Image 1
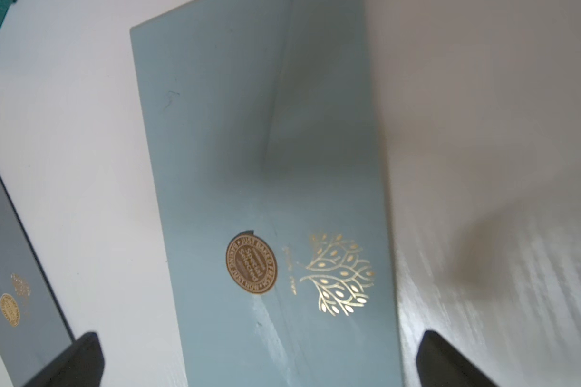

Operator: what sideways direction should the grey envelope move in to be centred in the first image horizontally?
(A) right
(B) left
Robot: (A)
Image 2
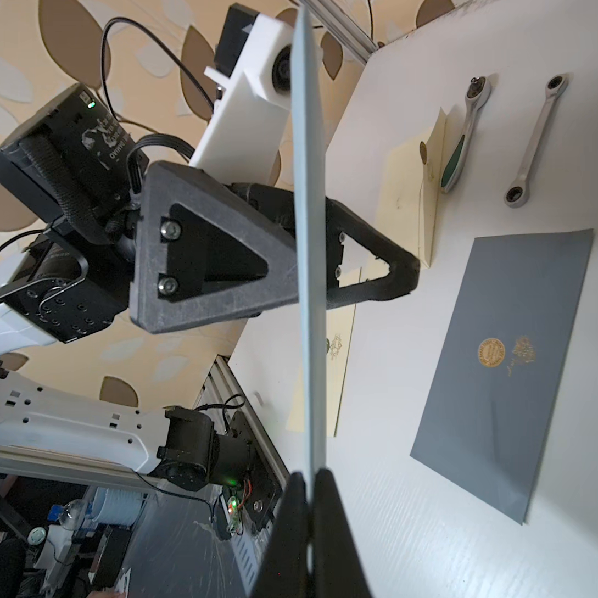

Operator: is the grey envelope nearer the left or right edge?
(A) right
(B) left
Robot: (A)
